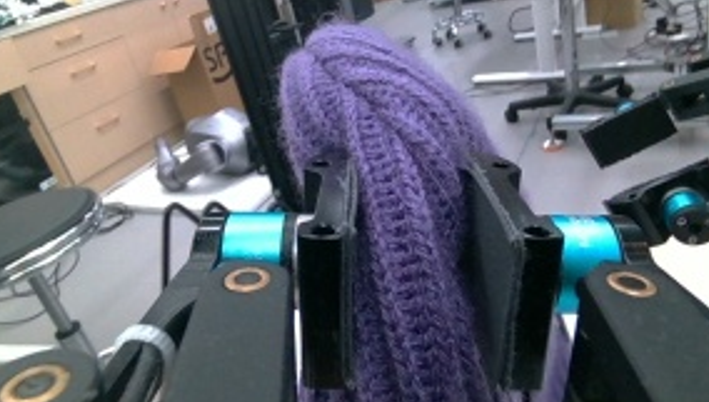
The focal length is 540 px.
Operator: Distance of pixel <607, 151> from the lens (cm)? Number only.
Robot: 26.8
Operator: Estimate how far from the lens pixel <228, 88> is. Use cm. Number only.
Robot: 277.3
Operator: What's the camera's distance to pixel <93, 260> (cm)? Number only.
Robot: 208.3
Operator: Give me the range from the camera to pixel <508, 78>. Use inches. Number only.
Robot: 104.0
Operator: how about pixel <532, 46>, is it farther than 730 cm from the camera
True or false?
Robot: false
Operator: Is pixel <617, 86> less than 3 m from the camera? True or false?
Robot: true
